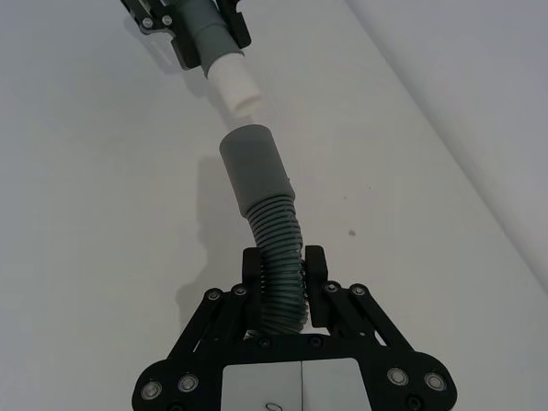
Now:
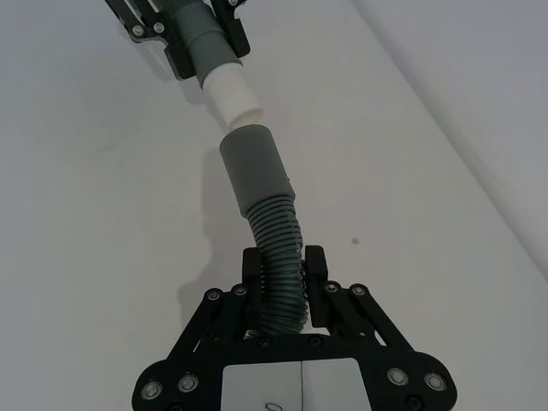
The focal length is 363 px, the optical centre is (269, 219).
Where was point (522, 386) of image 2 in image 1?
[509, 374]
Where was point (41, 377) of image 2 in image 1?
[60, 347]
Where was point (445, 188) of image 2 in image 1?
[439, 188]
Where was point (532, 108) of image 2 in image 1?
[521, 116]
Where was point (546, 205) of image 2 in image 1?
[534, 207]
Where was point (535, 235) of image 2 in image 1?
[523, 235]
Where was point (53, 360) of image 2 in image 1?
[71, 332]
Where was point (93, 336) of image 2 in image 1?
[108, 312]
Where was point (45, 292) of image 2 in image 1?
[64, 270]
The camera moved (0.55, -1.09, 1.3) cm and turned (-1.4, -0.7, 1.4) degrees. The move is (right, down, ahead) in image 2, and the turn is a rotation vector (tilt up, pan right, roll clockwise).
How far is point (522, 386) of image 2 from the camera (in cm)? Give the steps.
Match in image 1: (509, 374)
Lens distortion: small
With the camera's turn undone = (509, 374) rotated by (1.4, 0.7, -1.4) degrees = (517, 359)
Disparity in y = 359 − 386 = -27 px
Pixels from centre = 359 − 219 = 140 px
Depth = (focal length × move down − pixels from centre × move ahead) ÷ disparity = (363 × (-1.09) − 140 × 1.3) ÷ (-27) = (-395.67 − 182) ÷ (-27) = -577.67 ÷ (-27) = 21.4 cm
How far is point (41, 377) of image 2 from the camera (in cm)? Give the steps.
Match in image 1: (60, 347)
Lens distortion: small
With the camera's turn undone = (60, 347) rotated by (1.4, 0.7, -1.4) degrees = (71, 341)
Disparity in y = 341 − 377 = -36 px
Pixels from centre = 341 − 219 = 122 px
Depth = (focal length × move down − pixels from centre × move ahead) ÷ disparity = (363 × (-1.09) − 122 × 1.3) ÷ (-36) = (-395.67 − 158.6) ÷ (-36) = -554.27 ÷ (-36) = 15.4 cm
